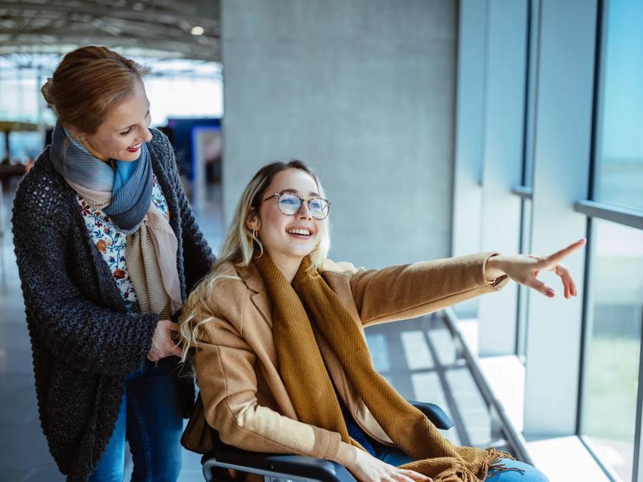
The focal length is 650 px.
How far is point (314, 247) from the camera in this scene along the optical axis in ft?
5.94

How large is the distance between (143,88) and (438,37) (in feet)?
15.6

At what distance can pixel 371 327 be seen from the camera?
18.3 ft

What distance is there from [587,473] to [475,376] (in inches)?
62.8

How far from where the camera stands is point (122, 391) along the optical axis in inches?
68.4

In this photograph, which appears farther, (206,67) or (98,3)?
(206,67)

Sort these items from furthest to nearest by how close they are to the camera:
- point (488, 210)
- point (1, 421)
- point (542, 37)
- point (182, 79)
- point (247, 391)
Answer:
point (182, 79), point (488, 210), point (1, 421), point (542, 37), point (247, 391)

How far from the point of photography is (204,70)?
31958mm

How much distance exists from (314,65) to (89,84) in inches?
177

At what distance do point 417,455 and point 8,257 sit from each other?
9.21 metres

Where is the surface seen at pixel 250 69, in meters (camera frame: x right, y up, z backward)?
(-0.63, 1.52, -5.73)

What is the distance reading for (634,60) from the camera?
2.53m

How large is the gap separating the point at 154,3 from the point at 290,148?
16.1 m

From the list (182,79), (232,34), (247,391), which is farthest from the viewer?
(182,79)

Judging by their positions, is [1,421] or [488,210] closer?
[1,421]

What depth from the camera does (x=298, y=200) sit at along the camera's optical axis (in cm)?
174

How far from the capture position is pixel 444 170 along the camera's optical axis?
6.05 meters

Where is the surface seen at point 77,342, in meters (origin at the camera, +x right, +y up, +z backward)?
(-0.60, -0.25, -1.59)

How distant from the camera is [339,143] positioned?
592 cm

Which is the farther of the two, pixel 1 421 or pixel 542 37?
pixel 1 421

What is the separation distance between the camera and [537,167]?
2873 mm

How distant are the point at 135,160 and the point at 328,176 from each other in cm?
436

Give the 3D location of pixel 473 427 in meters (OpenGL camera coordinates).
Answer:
(0.83, -1.01, -3.52)
